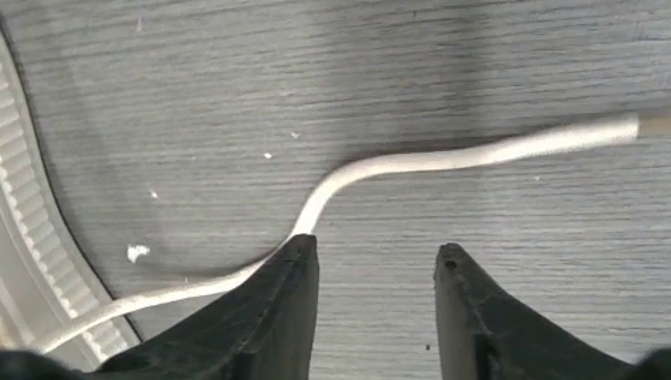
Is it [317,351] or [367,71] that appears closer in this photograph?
[367,71]

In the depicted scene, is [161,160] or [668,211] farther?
[161,160]

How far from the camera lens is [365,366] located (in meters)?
0.217

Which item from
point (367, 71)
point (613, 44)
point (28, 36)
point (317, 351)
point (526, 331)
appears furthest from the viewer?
point (317, 351)

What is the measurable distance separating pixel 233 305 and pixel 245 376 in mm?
24

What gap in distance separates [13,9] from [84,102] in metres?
0.032

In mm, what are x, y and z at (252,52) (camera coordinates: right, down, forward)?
(-23, -38, 171)

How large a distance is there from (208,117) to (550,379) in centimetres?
14.2

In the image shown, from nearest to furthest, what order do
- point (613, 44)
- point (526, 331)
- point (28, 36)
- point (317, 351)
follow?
point (526, 331) → point (613, 44) → point (28, 36) → point (317, 351)

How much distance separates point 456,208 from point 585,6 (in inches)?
2.59

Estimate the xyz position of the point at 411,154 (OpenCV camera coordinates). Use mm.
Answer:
(22, -10, 171)

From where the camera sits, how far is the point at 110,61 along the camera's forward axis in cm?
18.5

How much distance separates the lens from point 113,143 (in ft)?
0.656

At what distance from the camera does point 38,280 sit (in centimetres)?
20.5

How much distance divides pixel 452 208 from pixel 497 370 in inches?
4.31

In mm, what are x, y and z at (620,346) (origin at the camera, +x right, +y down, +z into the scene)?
(89, 49, 184)

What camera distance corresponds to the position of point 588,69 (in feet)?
0.485

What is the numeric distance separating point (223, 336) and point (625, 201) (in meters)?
0.122

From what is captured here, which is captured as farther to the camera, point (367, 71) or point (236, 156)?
point (236, 156)

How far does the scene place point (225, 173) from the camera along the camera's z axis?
0.194m

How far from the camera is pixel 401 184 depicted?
0.178 m

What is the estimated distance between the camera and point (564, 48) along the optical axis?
5.78 inches

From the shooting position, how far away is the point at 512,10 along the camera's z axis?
5.75 inches
